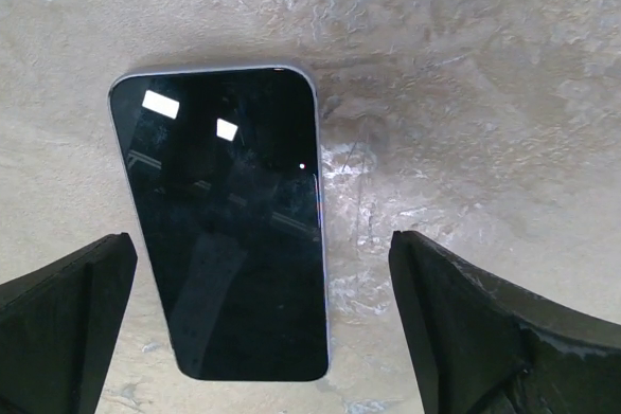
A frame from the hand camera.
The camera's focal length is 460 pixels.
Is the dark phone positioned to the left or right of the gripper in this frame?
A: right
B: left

B

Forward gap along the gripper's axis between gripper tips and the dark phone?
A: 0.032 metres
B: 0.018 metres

B

